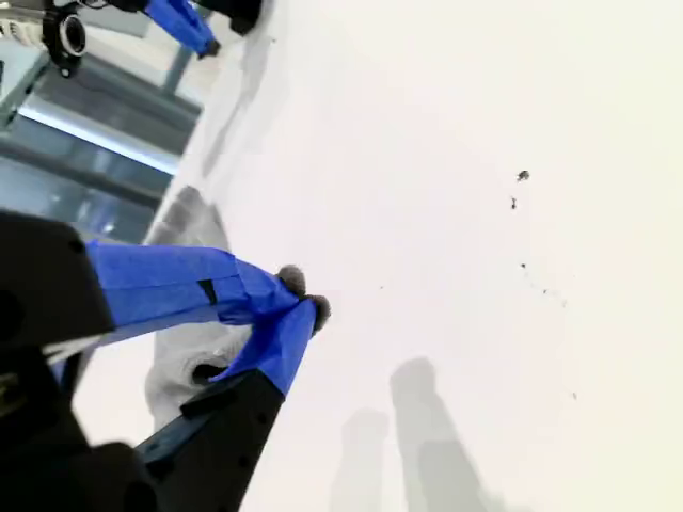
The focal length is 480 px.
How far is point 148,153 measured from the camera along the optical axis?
232.9 centimetres

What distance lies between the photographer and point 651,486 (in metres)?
0.091

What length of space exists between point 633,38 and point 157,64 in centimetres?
230.6

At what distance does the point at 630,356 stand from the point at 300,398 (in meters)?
0.139

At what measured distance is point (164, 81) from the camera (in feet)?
7.081

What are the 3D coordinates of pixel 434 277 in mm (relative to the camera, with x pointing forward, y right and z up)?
(160, 30, -7)

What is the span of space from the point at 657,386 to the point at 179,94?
2.379 m

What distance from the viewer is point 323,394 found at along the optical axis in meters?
0.195

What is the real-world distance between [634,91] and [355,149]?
0.450 feet

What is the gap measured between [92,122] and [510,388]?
7.971ft

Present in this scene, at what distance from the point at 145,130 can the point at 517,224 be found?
242.5cm

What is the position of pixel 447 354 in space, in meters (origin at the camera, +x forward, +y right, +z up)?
(0.145, 0.031, -0.030)

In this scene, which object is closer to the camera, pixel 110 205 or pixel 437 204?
pixel 437 204

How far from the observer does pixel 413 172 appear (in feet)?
0.624

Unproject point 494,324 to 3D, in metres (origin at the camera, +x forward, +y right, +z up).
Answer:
(0.134, 0.041, -0.019)

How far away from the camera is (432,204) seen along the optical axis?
17.3 cm

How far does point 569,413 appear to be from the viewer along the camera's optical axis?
109mm

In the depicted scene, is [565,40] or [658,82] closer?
[658,82]

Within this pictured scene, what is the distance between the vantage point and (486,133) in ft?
0.529

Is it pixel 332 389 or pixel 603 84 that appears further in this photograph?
pixel 332 389

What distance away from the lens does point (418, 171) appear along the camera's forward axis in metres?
0.188

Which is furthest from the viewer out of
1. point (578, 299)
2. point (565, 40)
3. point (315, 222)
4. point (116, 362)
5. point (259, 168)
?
point (116, 362)

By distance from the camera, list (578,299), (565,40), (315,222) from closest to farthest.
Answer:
(578,299) < (565,40) < (315,222)
